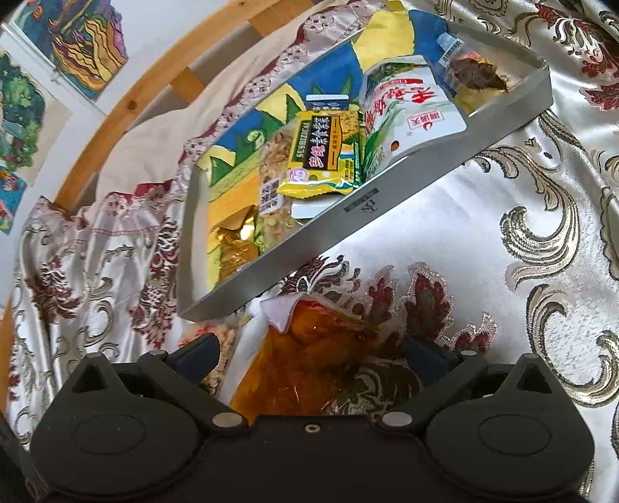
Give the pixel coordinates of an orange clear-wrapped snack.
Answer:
(309, 360)

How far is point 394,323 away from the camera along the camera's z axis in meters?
0.15

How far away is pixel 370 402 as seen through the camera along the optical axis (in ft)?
0.49

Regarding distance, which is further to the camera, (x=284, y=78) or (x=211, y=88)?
(x=211, y=88)

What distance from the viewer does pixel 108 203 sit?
411mm

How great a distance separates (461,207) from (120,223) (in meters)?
0.49

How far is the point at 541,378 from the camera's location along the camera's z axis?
63mm

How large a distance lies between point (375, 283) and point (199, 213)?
25.4 cm

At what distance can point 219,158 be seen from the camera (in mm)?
369

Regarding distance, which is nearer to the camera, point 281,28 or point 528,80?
point 528,80

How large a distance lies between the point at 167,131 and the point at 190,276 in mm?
336

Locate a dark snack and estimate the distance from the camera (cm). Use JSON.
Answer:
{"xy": [480, 73], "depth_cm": 13.7}

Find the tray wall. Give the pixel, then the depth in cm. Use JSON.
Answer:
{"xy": [368, 216], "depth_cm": 17.8}

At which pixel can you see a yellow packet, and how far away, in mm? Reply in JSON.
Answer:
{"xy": [325, 151], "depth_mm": 194}

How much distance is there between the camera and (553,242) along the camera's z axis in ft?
0.38

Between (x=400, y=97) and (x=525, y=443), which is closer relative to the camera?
(x=525, y=443)

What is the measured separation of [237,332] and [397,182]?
0.508 feet

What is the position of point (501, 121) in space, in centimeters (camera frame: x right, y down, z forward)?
(11.9, -9.2, 13.6)

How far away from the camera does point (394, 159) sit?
0.503 feet

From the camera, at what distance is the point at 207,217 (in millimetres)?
336

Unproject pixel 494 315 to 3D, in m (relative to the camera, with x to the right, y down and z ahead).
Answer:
(0.092, 0.024, 0.126)

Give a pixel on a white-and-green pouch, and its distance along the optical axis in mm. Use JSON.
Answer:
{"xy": [409, 112], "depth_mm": 152}
